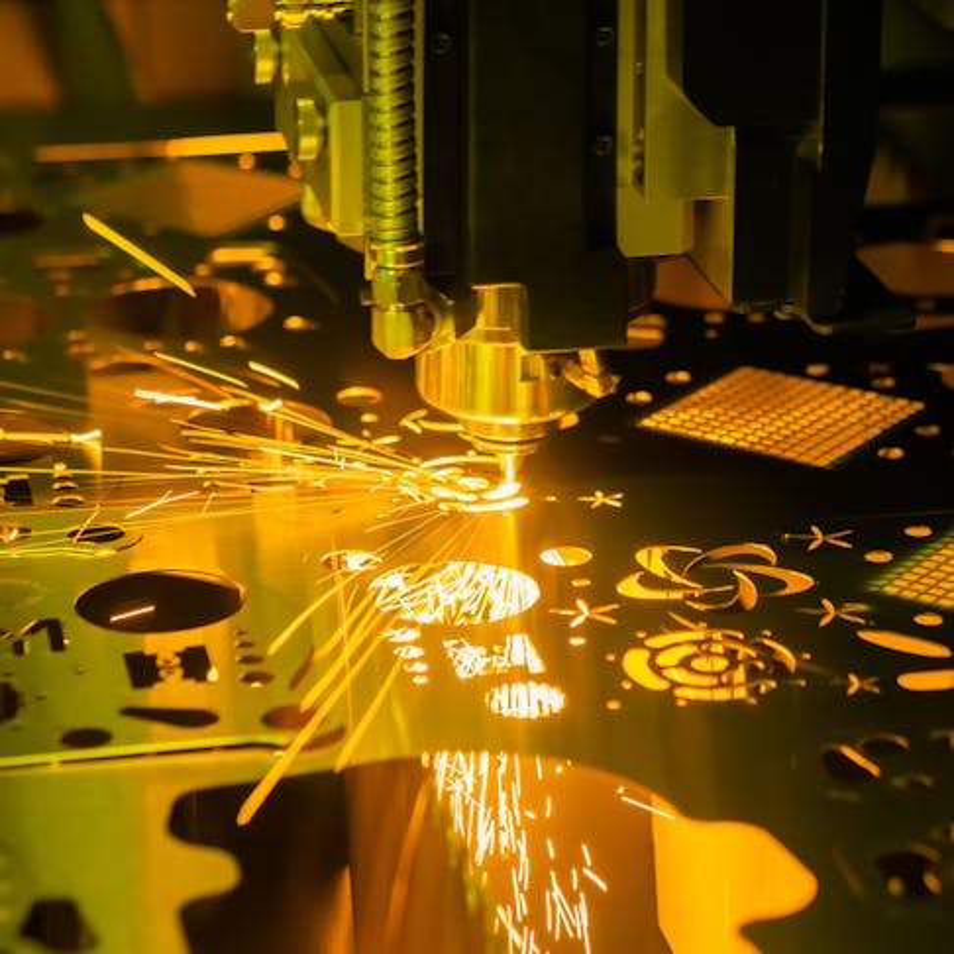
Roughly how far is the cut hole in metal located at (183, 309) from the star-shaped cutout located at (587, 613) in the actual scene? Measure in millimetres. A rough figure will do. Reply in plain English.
roughly 281 mm

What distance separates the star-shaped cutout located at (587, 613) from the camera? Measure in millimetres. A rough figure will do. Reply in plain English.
I'd estimate 914 mm.

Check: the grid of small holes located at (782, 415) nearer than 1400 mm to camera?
yes

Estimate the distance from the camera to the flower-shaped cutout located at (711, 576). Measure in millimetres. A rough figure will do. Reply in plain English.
The camera is 936 mm from the flower-shaped cutout located at (711, 576).

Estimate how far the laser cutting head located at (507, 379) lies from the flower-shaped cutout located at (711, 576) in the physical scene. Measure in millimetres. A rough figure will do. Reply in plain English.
Close to 91 mm.

